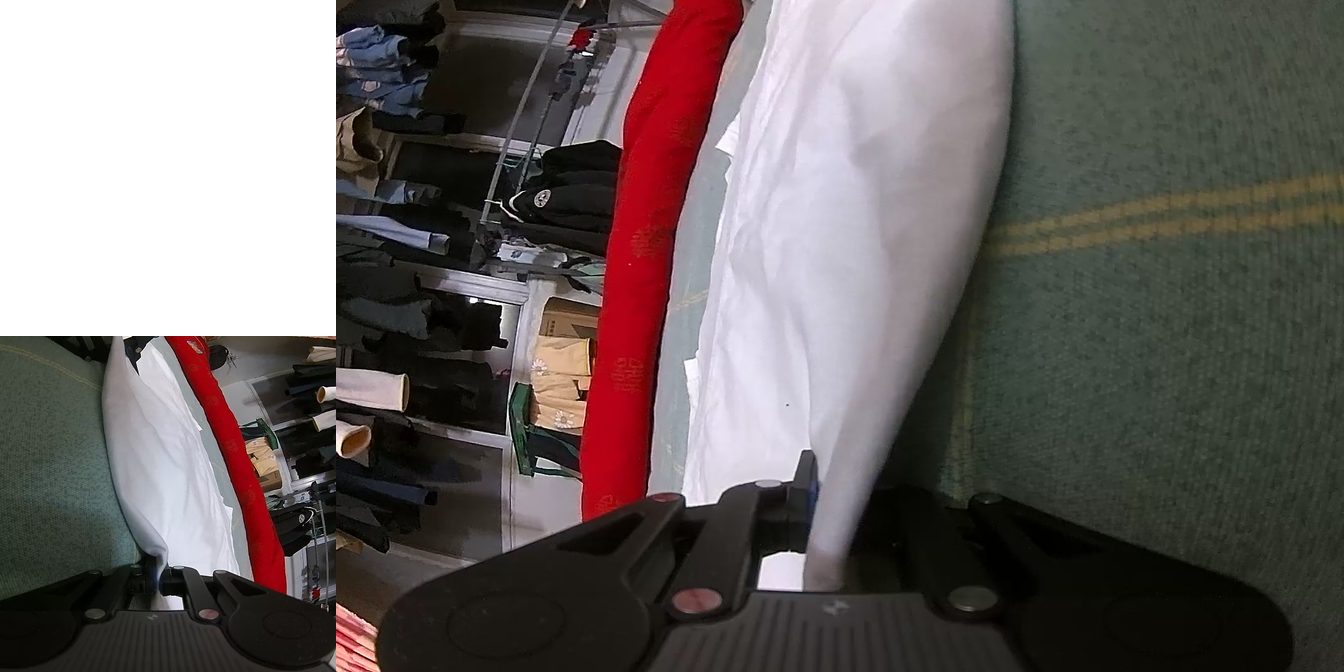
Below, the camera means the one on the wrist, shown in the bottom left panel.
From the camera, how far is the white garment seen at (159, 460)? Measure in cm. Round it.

The white garment seen at (159, 460) sits about 14 centimeters away.

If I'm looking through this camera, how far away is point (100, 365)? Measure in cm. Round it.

13 centimeters.

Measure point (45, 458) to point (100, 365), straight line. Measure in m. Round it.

That's roughly 0.12 meters.

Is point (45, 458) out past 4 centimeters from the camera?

yes

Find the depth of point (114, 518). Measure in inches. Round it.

4 inches, roughly.

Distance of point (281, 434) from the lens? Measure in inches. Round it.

81 inches.

